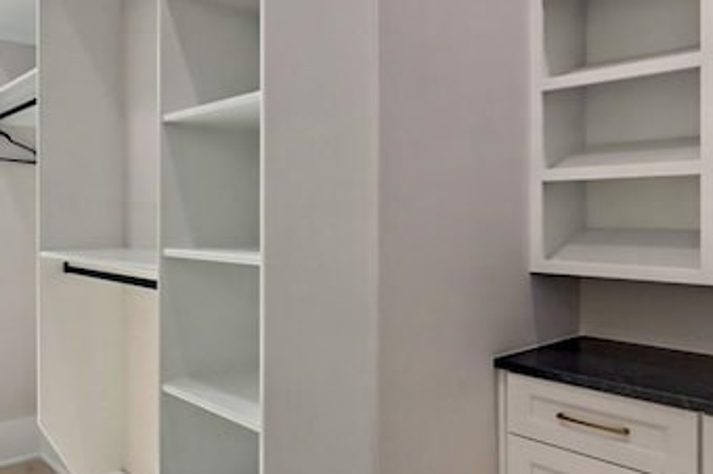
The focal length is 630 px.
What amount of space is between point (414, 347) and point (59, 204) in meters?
1.43

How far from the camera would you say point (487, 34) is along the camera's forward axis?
1797 millimetres

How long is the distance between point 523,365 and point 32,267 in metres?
2.53

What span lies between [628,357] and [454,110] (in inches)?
34.9

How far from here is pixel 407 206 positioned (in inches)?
62.1

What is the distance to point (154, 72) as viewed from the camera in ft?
7.29

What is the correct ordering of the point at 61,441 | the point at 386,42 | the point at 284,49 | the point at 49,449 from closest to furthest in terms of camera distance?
the point at 284,49, the point at 386,42, the point at 61,441, the point at 49,449

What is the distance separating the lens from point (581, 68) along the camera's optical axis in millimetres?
2109

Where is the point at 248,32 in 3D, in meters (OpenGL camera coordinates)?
(-0.29, 0.55, -1.67)

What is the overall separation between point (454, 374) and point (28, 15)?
2.49 m

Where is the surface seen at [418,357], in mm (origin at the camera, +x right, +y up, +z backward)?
(153, -306, -1612)

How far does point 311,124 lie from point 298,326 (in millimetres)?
432

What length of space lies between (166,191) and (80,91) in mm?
1021

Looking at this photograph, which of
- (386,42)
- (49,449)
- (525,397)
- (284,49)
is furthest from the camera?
(49,449)

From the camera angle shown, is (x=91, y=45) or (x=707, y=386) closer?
(x=707, y=386)

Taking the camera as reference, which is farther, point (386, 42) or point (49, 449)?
point (49, 449)

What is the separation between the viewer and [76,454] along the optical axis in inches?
90.2

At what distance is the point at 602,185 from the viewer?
211 centimetres

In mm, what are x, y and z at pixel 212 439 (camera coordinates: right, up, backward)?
(-376, -525, -1614)

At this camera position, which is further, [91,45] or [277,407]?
[91,45]

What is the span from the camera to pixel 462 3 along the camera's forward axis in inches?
67.5

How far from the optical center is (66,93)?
86.8 inches

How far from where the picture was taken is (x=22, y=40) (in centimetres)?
303
